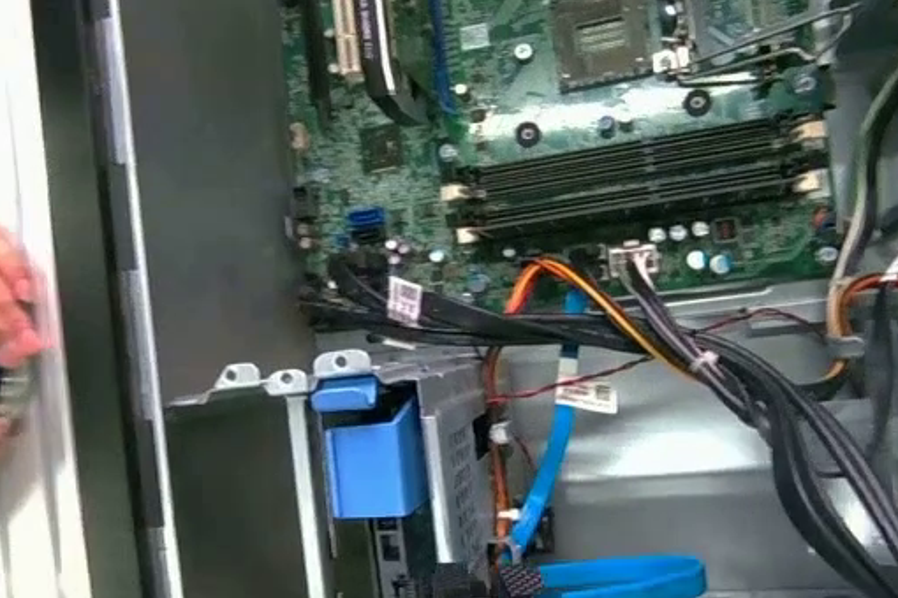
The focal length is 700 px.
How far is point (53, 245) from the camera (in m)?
0.206
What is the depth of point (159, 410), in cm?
20.5
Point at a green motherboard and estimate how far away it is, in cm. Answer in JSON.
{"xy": [611, 90], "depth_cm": 31.5}
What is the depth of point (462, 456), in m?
0.230
